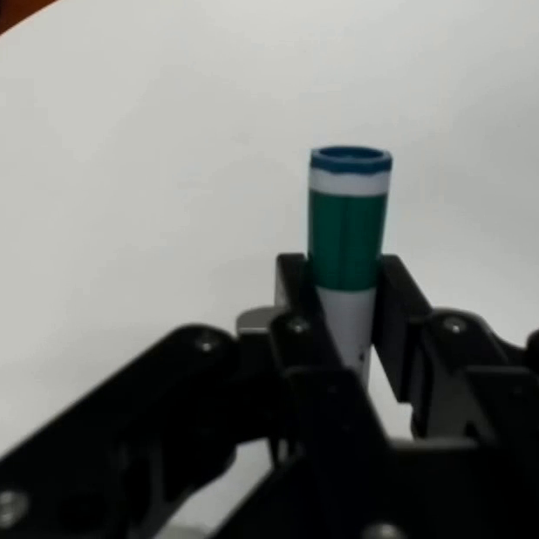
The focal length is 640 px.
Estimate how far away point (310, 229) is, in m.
0.160
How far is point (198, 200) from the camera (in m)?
0.374
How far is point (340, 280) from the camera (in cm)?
15.6
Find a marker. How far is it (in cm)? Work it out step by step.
Pixel: (349, 169)
Edges: (309, 260), (376, 267)
Size in the image = sqrt((376 - 309)^2 + (267 - 260)^2) = 67 px
True size ≈ 1.6 cm
Distance = focal length * true size / size in the image = 640 * 1.6 / 67 = 15.3 cm
